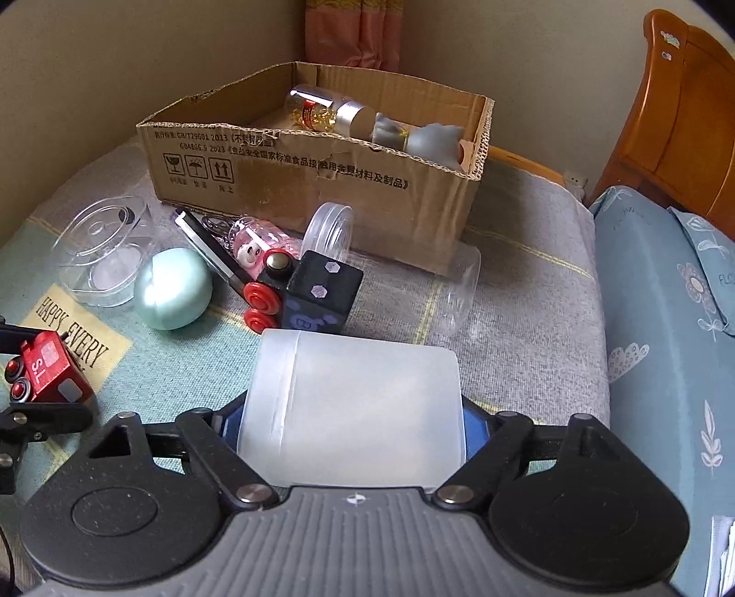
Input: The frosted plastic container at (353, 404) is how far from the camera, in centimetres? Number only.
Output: 10.9
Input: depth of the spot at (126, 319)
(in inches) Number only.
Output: 7.2
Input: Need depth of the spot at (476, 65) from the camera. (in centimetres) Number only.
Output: 77.9
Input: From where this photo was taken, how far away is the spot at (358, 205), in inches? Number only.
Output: 7.7
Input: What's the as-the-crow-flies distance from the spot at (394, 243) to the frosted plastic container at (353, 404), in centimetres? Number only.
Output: 12.6
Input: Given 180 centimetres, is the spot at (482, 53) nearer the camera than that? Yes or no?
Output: Yes
